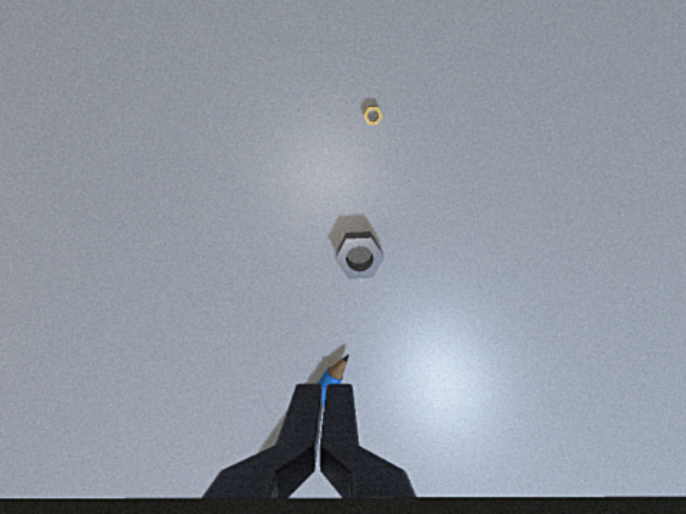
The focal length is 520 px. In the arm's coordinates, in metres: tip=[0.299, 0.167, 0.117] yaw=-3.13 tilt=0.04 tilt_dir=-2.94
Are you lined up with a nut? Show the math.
Nut: at (363, 267)
Going straight down, the gripper lands at: (332, 216)
Offset right in the image ≈ 0.019 m
Offset up in the image ≈ -0.030 m
Image right, in the arm's axes = (cos(yaw), sin(yaw)) = (cos(-3.13), sin(-3.13)) = (-1.000, -0.012)
Image up, in the arm's axes = (-sin(yaw), cos(yaw)) = (0.012, -1.000)
Move = offset right * image right + offset up * image up = 0.019 * (-1.000, -0.012) + (-0.030) * (0.012, -1.000) = (-0.019, 0.030) m
New position = tip + move = (0.299, 0.167) + (-0.019, 0.030) = (0.280, 0.197) m
Distance to move = sqrt((-0.019)^2 + 0.030^2) = 0.036 m
Lined up (within 0.02 m)? 0.036 >= 0.02, so no
